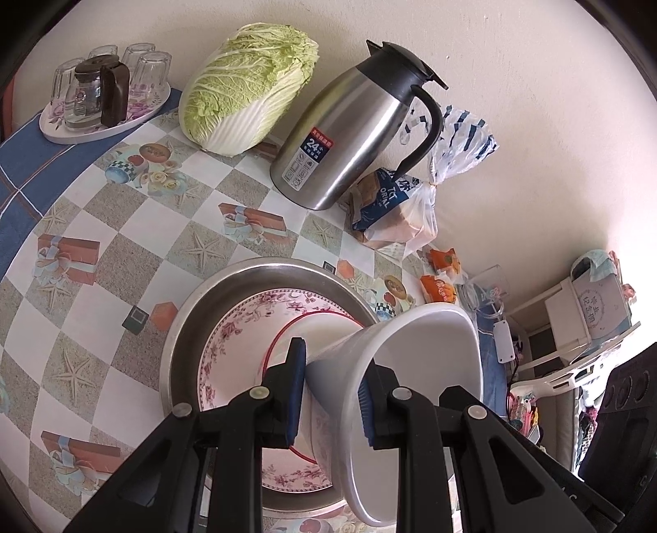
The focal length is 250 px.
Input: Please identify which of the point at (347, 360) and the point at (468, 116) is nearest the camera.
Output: the point at (347, 360)
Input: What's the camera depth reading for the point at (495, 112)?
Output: 295mm
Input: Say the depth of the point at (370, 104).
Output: 248mm
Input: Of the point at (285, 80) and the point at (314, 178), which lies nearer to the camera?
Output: the point at (285, 80)
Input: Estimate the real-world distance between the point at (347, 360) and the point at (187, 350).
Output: 123mm
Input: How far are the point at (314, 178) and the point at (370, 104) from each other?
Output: 130mm
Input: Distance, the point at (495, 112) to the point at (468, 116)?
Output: 123mm
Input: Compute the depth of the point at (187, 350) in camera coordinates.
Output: 151mm
